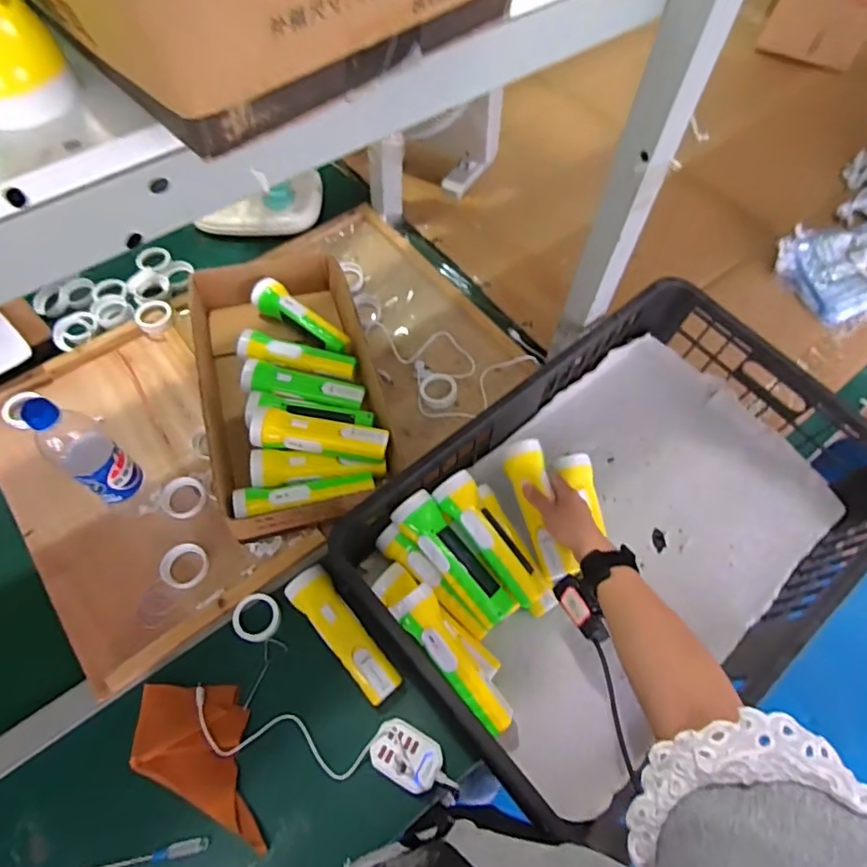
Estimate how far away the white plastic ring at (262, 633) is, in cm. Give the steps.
Opposite edges: (256, 593), (256, 643)
Actual size: about 6.0 cm
Size in pixels = 643 - 593 = 50 px
Focal length: about 560 px
Distance from the camera = focal length * actual size / size in pixels = 560 * 6.0 / 50 = 67.2 cm
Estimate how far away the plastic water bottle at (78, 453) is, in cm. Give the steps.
Opposite edges: (21, 402), (151, 510)
Actual size: about 19.4 cm
Size in pixels = sqrt((151 - 21)^2 + (510 - 402)^2) = 169 px
Distance from the camera = focal length * actual size / size in pixels = 560 * 19.4 / 169 = 64.3 cm
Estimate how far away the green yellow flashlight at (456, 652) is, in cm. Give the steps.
Opposite edges: (405, 595), (509, 728)
Actual size: about 17.9 cm
Size in pixels = sqrt((509 - 405)^2 + (728 - 595)^2) = 169 px
Distance from the camera = focal length * actual size / size in pixels = 560 * 17.9 / 169 = 59.3 cm
